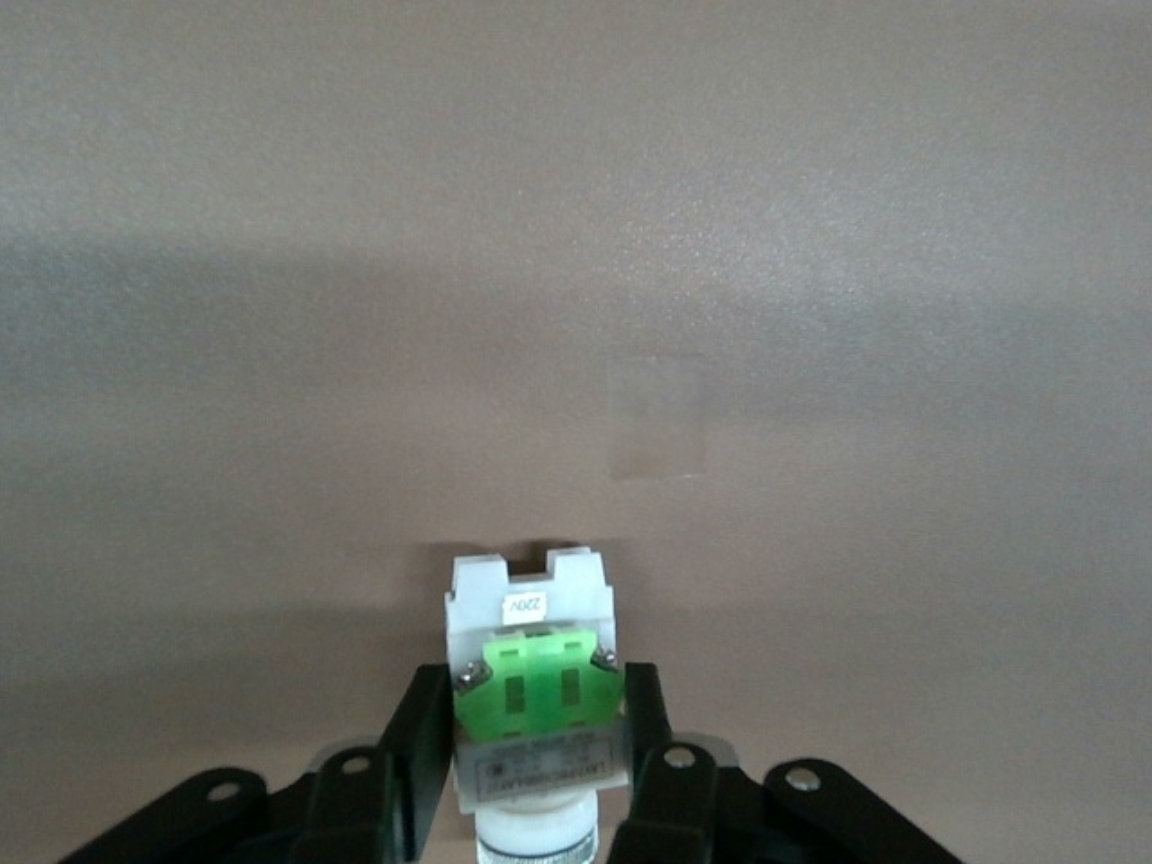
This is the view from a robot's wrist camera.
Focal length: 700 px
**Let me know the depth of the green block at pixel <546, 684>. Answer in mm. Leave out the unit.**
156

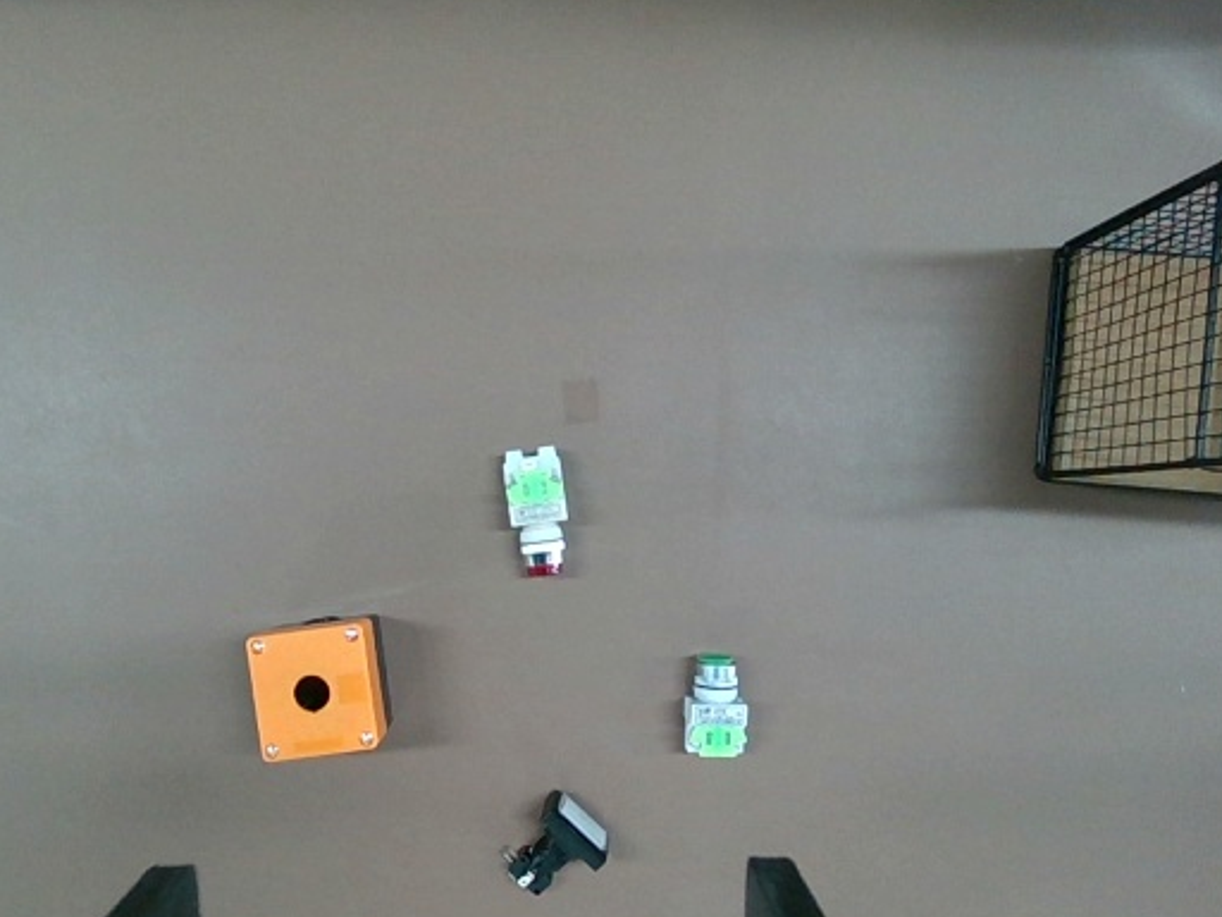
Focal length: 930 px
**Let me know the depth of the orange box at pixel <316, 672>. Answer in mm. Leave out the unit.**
556

